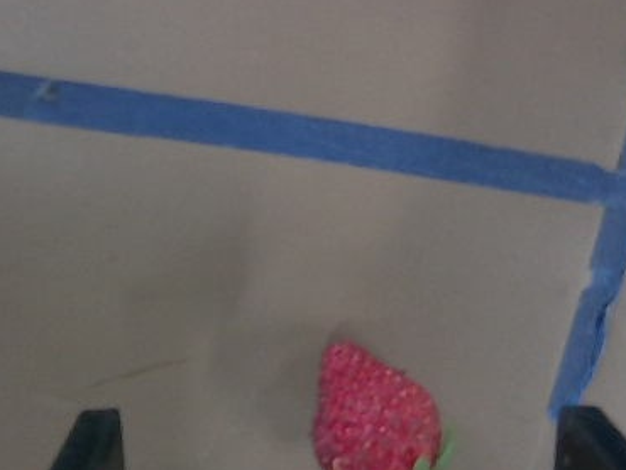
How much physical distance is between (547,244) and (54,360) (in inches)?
4.77

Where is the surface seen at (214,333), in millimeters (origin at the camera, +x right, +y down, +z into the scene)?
(-24, 24, 188)

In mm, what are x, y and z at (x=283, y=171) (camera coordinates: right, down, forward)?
(-7, -14, 181)

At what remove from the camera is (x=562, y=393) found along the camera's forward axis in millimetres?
205

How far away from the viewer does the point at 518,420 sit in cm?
20.6

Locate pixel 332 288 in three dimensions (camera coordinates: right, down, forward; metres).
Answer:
(0.005, 0.013, 0.189)

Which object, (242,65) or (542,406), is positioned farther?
(542,406)

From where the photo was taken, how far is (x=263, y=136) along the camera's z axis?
0.178 metres

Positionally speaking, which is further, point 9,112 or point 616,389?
point 616,389

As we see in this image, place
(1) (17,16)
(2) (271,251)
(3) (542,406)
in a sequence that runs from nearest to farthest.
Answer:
1. (1) (17,16)
2. (2) (271,251)
3. (3) (542,406)

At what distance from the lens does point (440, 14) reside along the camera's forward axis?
17.6cm

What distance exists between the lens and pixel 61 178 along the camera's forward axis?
174 millimetres

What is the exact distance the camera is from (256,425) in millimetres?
196

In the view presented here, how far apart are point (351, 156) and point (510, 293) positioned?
0.174 ft

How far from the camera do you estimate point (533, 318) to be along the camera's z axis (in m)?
0.199

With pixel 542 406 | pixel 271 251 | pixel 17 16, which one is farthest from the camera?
pixel 542 406

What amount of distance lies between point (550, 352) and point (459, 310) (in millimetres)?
27

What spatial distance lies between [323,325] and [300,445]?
3.3cm

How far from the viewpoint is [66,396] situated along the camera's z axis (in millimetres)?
187

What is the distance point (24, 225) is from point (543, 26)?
0.125 metres

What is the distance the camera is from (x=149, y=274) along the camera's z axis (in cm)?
18.2

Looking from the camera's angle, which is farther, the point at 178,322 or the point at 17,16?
the point at 178,322

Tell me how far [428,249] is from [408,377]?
33 millimetres
